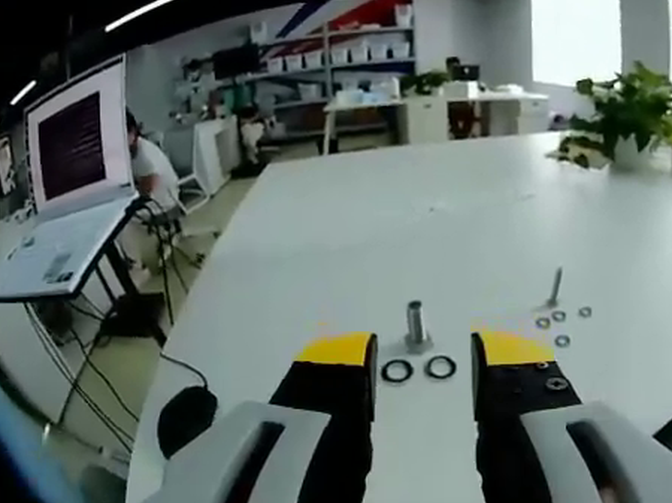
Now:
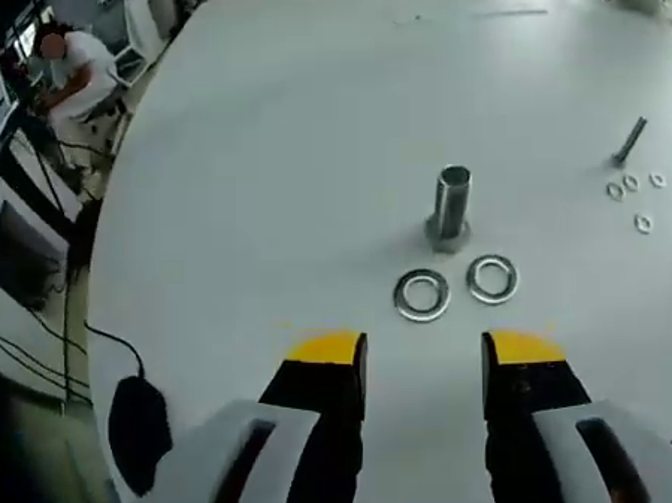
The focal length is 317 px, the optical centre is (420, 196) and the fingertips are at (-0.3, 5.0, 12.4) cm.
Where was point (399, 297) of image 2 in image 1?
[383, 373]
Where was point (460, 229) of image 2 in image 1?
[422, 338]
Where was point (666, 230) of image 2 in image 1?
[582, 346]
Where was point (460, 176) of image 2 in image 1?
[419, 303]
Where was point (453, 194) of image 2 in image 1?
[414, 312]
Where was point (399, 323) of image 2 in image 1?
[383, 385]
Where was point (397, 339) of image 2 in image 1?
[382, 394]
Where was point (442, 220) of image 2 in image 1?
[412, 332]
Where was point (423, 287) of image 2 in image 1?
[398, 368]
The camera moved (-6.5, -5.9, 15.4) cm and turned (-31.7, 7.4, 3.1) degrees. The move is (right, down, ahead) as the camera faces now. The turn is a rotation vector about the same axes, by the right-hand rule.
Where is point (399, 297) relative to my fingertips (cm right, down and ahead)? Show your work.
Same point in image 1: (383, 373)
Lens distortion: too large to triangulate
Depth ≈ 19.9 cm
Right of the camera ≈ -1.4 cm
Down from the camera ≈ 6.6 cm
Offset = (right, down, depth) − fingertips = (-1.4, 6.6, 19.9) − (-0.3, 5.0, 12.4) = (-1.1, 1.6, 7.5) cm
Is that point where the fingertips would close? no
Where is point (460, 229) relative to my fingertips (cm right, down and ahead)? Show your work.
Same point in image 1: (422, 338)
Lens distortion: small
Without the rotation = (422, 338) rotated by (31.7, -7.4, -3.1) degrees = (384, 155)
Shift in x = 384 − 460 = -76 px
Pixels from centre = 384 − 420 = -36 px
Depth = (focal length × move right − pixels from centre × move ahead) ÷ shift = (317 × (-6.5) − (-36) × 15.4) ÷ (-76) = (-2060.5 − (-554.4)) ÷ (-76) = -1506.1 ÷ (-76) = 19.8 cm
Right of the camera = (x − centre x) × depth ÷ focal length = (460 − 420) × 19.8 ÷ 317 = 2.5 cm
Down from the camera = (y − centre y) × depth ÷ focal length = (229 − 196) × 19.8 ÷ 317 = 2.1 cm
Offset = (right, down, depth) − fingertips = (2.5, 2.1, 19.8) − (-0.3, 5.0, 12.4) = (2.8, -2.9, 7.4) cm
Is that point where the fingertips would close? no
